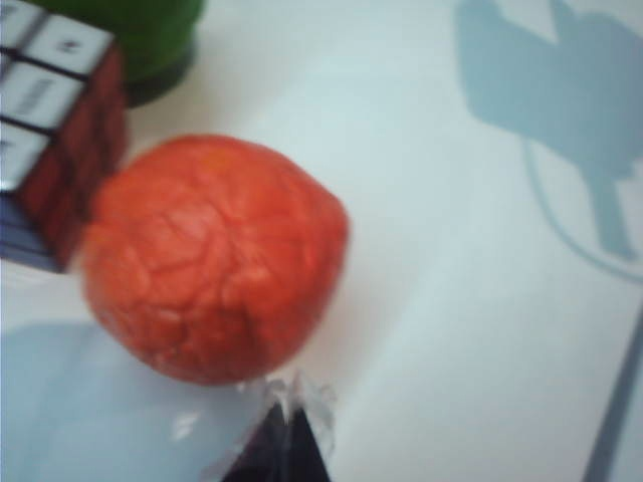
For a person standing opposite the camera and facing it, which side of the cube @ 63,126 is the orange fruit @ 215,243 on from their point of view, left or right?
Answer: left
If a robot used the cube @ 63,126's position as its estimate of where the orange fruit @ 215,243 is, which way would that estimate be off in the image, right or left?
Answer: left
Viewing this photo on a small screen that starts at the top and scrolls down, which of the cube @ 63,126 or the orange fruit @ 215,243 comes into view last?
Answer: the orange fruit
